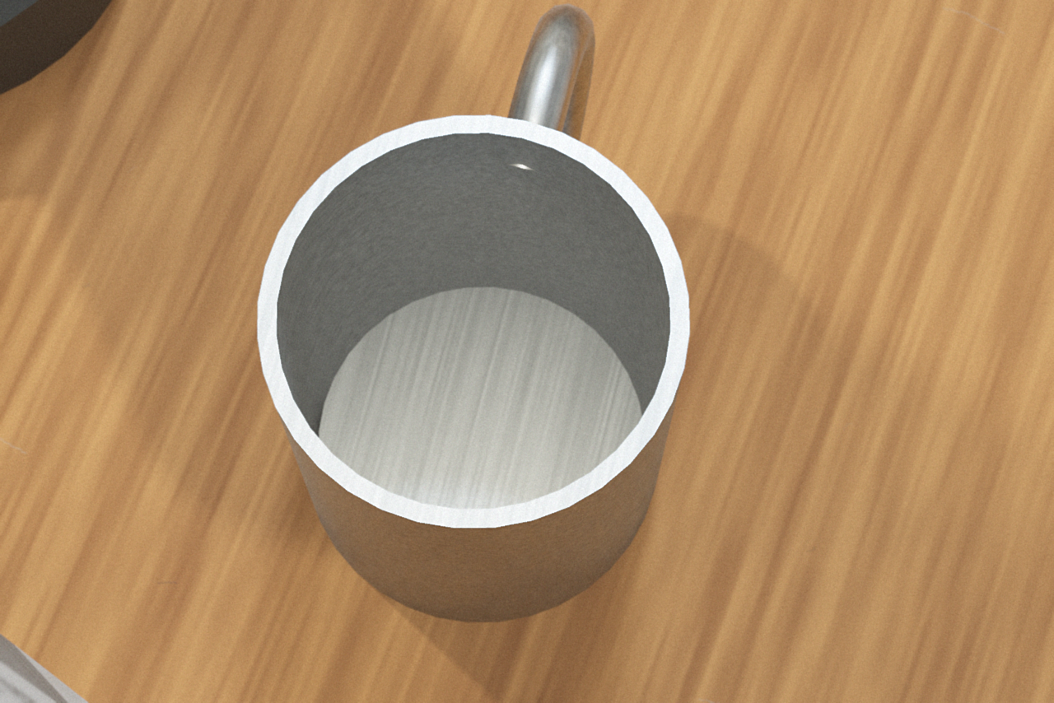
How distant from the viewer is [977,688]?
17.71 inches

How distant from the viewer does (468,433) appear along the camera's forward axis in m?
0.460

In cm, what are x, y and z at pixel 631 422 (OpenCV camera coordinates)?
(2.0, 1.4, 46.0)

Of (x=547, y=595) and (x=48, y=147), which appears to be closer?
(x=547, y=595)

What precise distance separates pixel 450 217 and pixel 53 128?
0.102m

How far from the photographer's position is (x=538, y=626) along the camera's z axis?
0.453 m

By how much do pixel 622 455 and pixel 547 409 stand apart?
8.9cm

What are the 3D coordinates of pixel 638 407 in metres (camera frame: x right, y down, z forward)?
(0.022, 0.011, 0.461)

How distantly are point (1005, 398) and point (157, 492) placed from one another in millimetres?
169

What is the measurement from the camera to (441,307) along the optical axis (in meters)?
0.467

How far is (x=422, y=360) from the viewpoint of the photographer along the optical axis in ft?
1.522

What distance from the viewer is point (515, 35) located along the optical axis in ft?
1.601

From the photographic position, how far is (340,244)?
1.345 feet

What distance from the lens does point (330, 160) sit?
18.90 inches

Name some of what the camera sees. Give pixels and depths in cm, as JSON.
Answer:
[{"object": "mug", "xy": [479, 348], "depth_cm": 46.5}]

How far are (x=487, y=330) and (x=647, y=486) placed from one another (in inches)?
2.38

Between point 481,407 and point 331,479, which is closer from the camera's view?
point 331,479

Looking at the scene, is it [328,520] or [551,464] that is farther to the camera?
[551,464]
